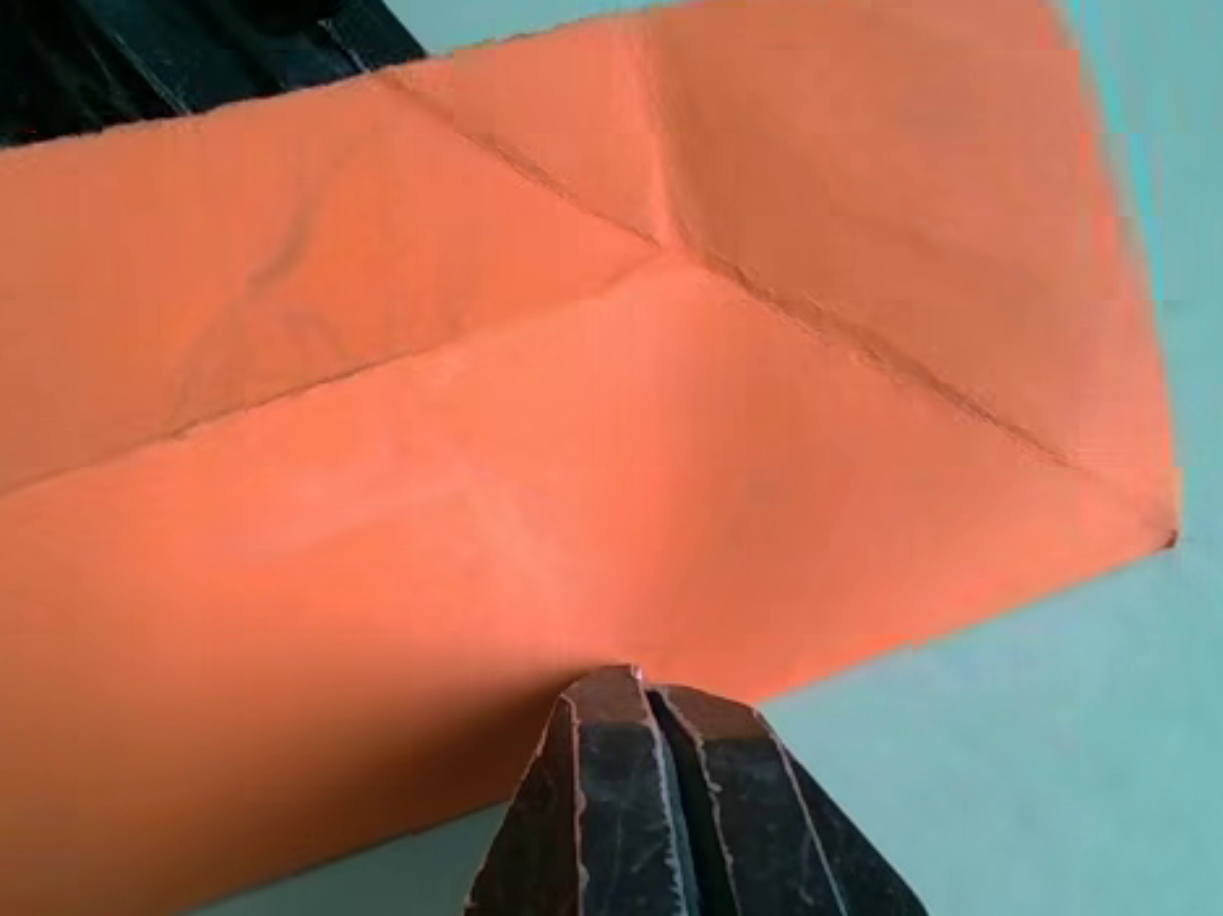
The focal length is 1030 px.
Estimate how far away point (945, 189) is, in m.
0.10
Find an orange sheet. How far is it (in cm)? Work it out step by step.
Location: (209, 468)
Edges: (340, 86), (479, 804)
Size in the image = sqrt((479 - 340)^2 + (804 - 86)^2) = 731 px
Real size: about 6.7 cm
Depth = focal length * real size / size in the image = 1030 * 6.7 / 731 = 9.4 cm
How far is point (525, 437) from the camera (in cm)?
9.4
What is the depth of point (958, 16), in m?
0.10
